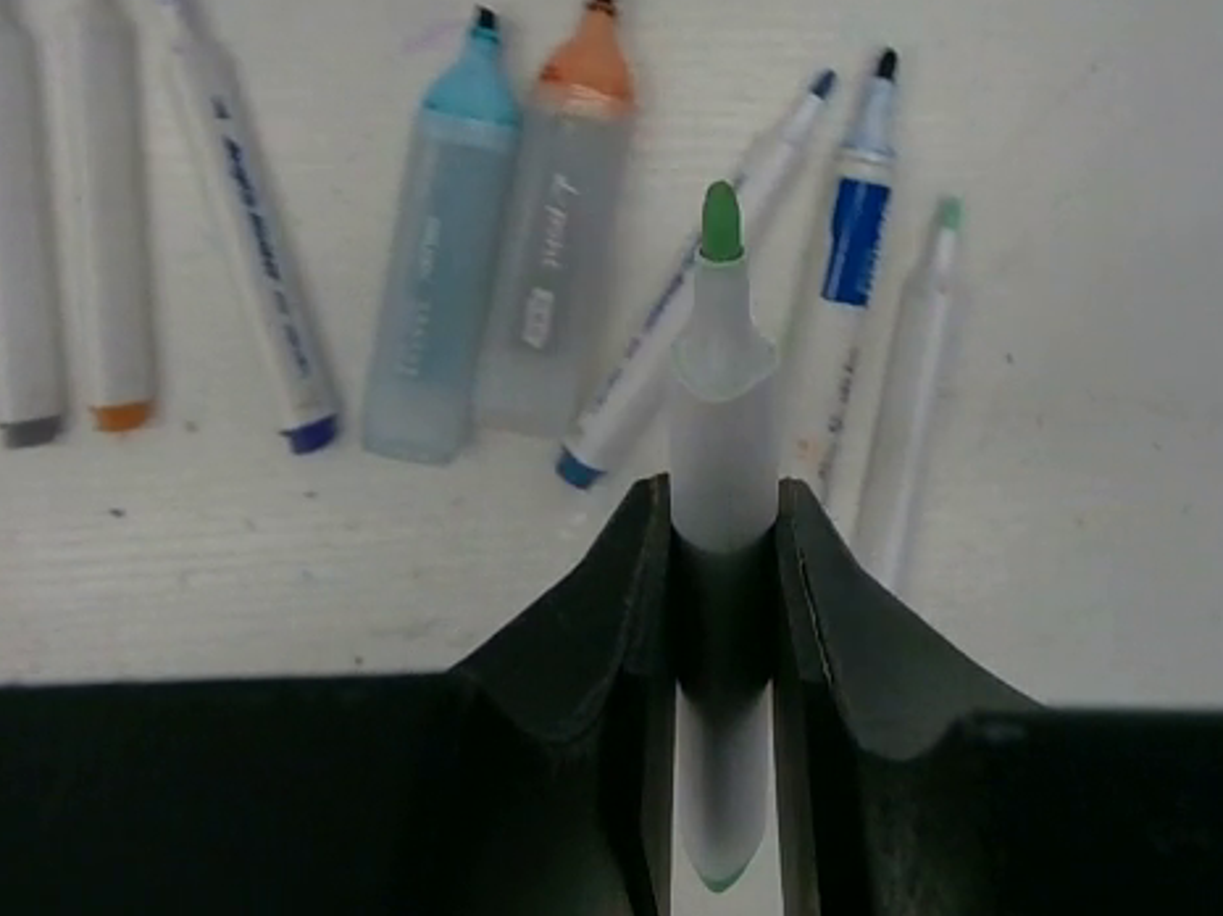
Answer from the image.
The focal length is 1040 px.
1. Please work out how wide the light blue marker @ (435,301) is. Report lengths in meters. Digits only.
0.022
2. how far away is the orange marker @ (551,280) from the light blue marker @ (435,301)
Report lengths in meters. Digits only.
0.026
3. Please, the length of the light blue marker @ (435,301) (meters)? Digits only.
0.102
4. the depth at the orange marker @ (551,280) (meters)? Digits only.
0.231
5. What's the camera depth reading for the light blue marker @ (435,301) (meters)? Digits only.
0.228
